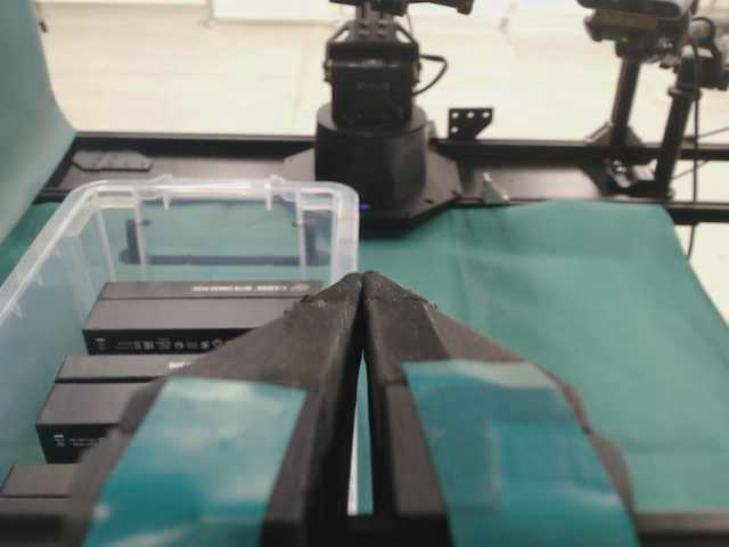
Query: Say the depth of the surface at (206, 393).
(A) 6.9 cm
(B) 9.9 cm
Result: B
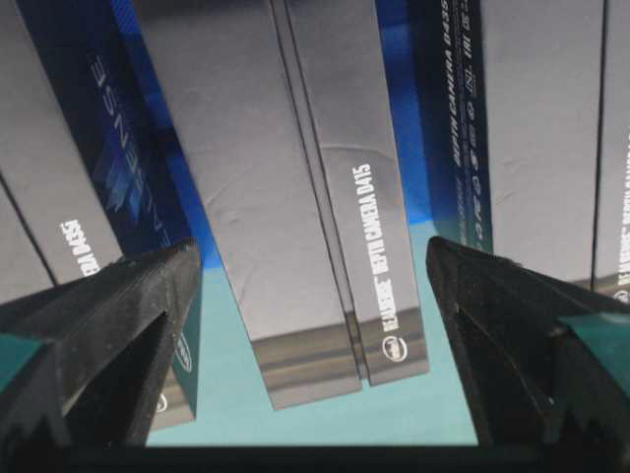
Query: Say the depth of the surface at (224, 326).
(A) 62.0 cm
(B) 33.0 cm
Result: B
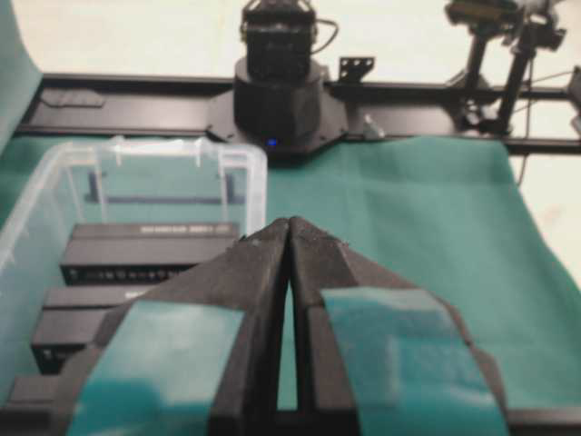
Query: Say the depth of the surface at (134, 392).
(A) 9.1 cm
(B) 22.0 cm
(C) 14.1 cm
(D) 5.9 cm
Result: A
